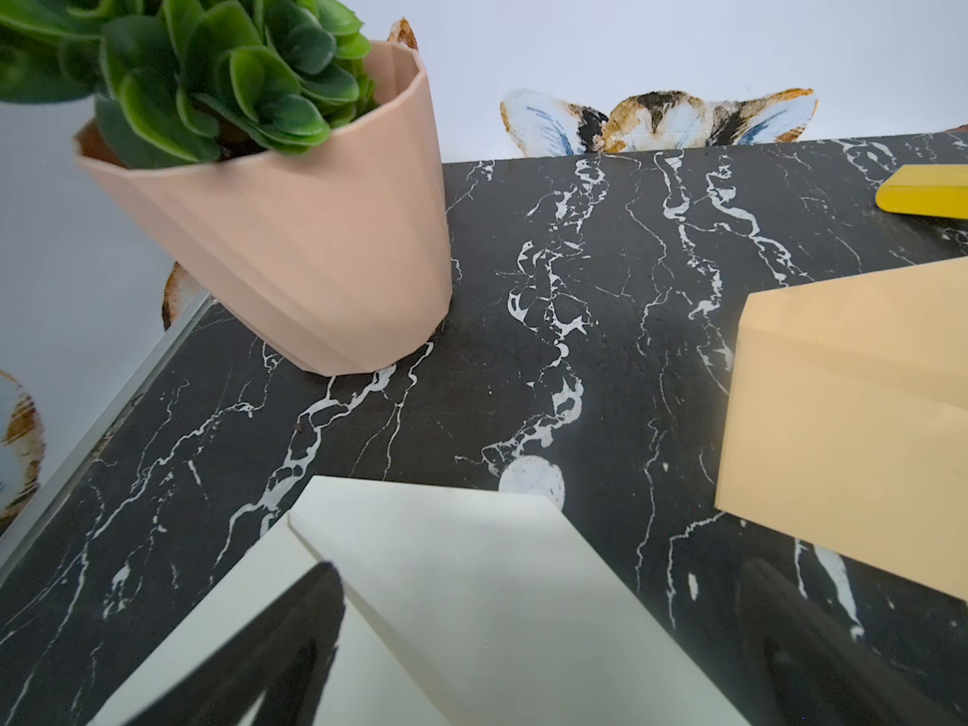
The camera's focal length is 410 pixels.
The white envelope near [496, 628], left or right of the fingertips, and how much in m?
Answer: 0.017 metres to the left
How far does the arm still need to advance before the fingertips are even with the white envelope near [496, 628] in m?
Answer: about 0.029 metres
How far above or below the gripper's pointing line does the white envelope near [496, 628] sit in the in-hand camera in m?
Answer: 0.064 metres down
